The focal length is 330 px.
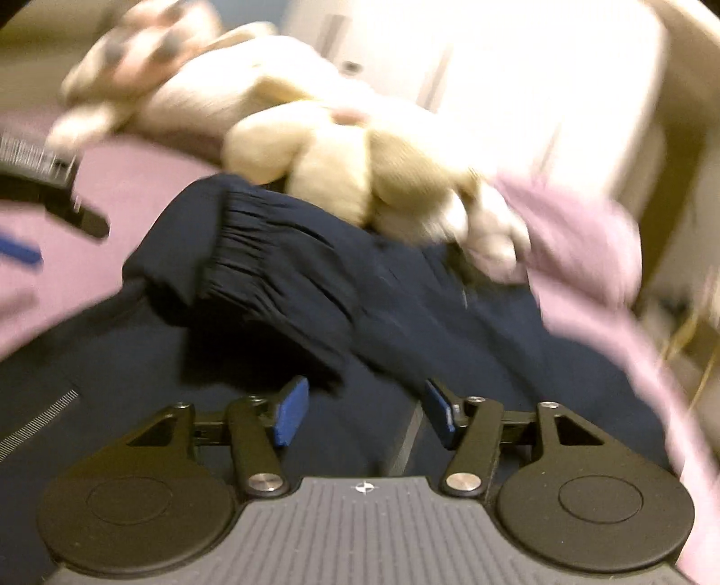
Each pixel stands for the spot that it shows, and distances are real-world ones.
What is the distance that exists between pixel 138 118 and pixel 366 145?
2.339 ft

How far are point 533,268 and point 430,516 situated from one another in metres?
0.742

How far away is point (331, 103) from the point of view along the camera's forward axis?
0.553 meters

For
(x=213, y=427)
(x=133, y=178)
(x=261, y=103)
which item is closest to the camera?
(x=213, y=427)

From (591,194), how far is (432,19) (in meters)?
1.492

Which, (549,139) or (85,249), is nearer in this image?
(85,249)

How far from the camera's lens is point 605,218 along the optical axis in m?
0.652

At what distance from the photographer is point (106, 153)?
53.7 centimetres

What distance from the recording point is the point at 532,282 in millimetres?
619

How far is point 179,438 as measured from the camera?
66 millimetres

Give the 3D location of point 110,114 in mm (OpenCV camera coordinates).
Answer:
(-713, -533, 622)

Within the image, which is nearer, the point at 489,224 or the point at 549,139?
the point at 489,224

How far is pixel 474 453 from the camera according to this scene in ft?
0.217

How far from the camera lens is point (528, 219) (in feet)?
2.231

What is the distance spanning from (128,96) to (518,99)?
197.4 centimetres

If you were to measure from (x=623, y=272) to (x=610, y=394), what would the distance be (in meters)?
0.532

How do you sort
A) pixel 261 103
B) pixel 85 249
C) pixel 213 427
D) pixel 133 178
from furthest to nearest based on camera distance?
pixel 261 103 → pixel 133 178 → pixel 85 249 → pixel 213 427

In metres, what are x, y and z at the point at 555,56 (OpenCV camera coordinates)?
(1.176, -1.530, 1.380)

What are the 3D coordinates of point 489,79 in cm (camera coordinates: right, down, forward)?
(75.8, -136.6, 159.6)

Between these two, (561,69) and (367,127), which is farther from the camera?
(561,69)

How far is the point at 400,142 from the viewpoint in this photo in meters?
0.471

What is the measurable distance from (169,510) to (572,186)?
2237 millimetres

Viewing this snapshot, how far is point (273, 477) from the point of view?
59mm
